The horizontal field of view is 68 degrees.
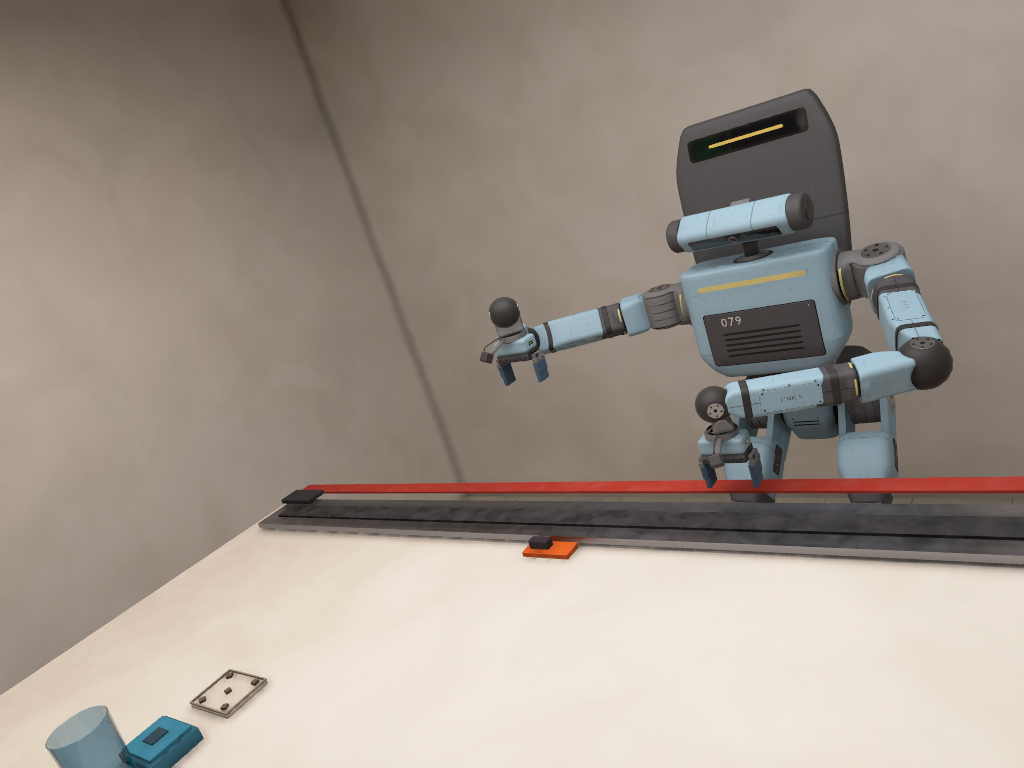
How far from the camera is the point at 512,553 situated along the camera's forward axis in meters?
1.690

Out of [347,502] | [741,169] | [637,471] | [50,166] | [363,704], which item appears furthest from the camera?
[637,471]

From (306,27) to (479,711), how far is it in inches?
133.27

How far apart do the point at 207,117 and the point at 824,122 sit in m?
2.537

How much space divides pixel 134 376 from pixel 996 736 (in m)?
2.874

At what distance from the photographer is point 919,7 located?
229.1 cm

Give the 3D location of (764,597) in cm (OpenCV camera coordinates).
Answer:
(42.5, 35.9, 126.7)

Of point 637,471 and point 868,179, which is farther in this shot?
point 637,471

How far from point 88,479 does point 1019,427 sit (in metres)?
3.295

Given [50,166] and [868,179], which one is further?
[50,166]

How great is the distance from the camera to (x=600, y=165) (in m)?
3.059

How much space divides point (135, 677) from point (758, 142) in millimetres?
1990

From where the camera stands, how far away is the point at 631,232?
3103mm

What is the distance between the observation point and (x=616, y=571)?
4.876 feet

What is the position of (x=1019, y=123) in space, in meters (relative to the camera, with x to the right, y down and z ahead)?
(1.531, -0.786, 2.272)

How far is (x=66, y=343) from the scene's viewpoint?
2705 millimetres

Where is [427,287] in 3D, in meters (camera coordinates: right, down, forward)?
(-0.431, -0.492, 3.837)

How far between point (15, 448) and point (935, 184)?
3183mm

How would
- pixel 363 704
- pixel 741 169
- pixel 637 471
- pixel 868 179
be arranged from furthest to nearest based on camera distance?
pixel 637 471
pixel 868 179
pixel 741 169
pixel 363 704

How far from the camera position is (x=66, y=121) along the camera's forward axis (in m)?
2.773

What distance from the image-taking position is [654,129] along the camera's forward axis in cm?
288.1

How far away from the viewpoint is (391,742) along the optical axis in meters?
1.221

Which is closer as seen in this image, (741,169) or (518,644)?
(518,644)
